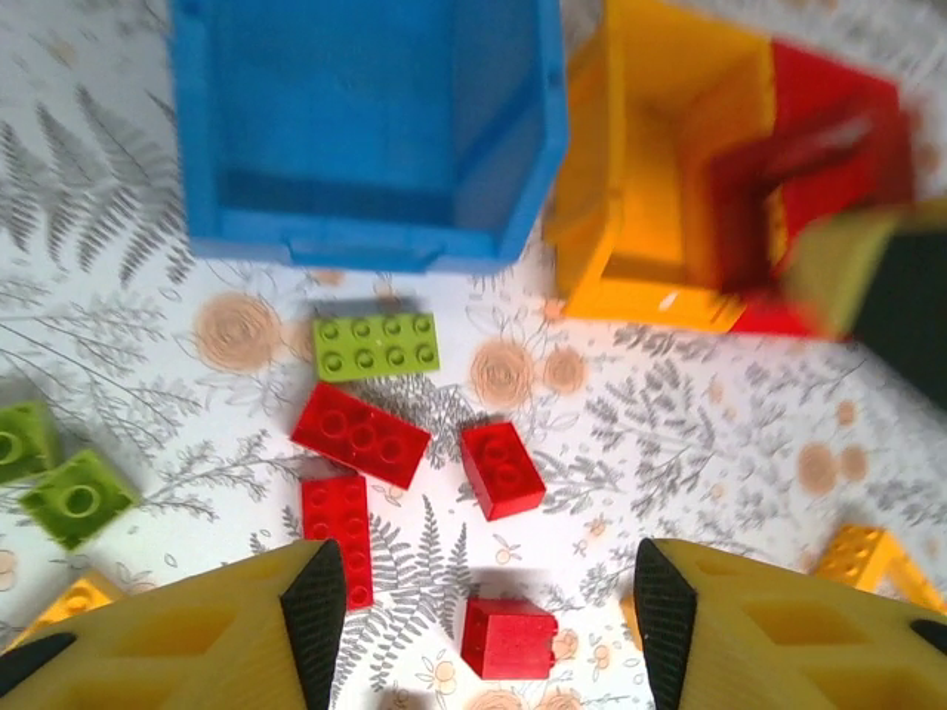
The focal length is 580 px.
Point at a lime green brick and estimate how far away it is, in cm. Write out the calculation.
Pixel: (376, 346)
Opposite edges: (314, 351), (435, 343)
Size in pixels = sqrt((435 - 314)^2 + (351 - 343)^2) = 121 px
Physical size: about 6.3 cm
Distance from the camera = focal length * physical size / size in pixels = 580 * 6.3 / 121 = 30.2 cm
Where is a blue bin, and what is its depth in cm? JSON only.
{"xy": [363, 133], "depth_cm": 32.8}
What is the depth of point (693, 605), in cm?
7.0
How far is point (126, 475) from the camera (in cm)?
26.7
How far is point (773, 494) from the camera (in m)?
0.41
